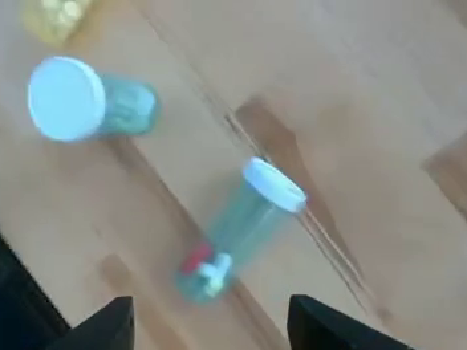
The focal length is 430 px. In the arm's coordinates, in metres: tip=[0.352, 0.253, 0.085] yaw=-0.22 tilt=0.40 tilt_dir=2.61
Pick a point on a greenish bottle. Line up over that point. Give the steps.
Greenish bottle: at (238, 228)
Spot straight below the gripper: (274, 237)
Offset right in the image ≈ -0.014 m
Offset up in the image ≈ 0.004 m
Image right, in the arm's axes = (cos(yaw), sin(yaw)) = (cos(-0.22), sin(-0.22)) = (0.976, -0.218)
Image up, in the arm's axes = (-sin(yaw), cos(yaw)) = (0.218, 0.976)
Move = offset right × image right + offset up × image up = -0.014 × (0.976, -0.218) + 0.004 × (0.218, 0.976) = (-0.013, 0.007) m
Target = tip + move = (0.352, 0.253) + (-0.013, 0.007) = (0.339, 0.260) m
Distance to move = √((-0.013)² + 0.007²) = 0.015 m
Lined up already (within 0.02 m)? 0.015 < 0.02, so yes
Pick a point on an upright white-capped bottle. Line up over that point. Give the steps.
Upright white-capped bottle: at (86, 101)
Spot straight below the gripper: (274, 237)
Offset right in the image ≈ -0.053 m
Offset up in the image ≈ 0.054 m
Image right, in the arm's axes = (cos(yaw), sin(yaw)) = (cos(-0.22), sin(-0.22)) = (0.976, -0.218)
Image up, in the arm's axes = (-sin(yaw), cos(yaw)) = (0.218, 0.976)
Move = offset right × image right + offset up × image up = -0.053 × (0.976, -0.218) + 0.054 × (0.218, 0.976) = (-0.040, 0.064) m
Target = tip + move = (0.352, 0.253) + (-0.040, 0.064) = (0.312, 0.317) m
Distance to move = √((-0.040)² + 0.064²) = 0.075 m
Lined up already (within 0.02 m)? 0.075 ≥ 0.02, so no
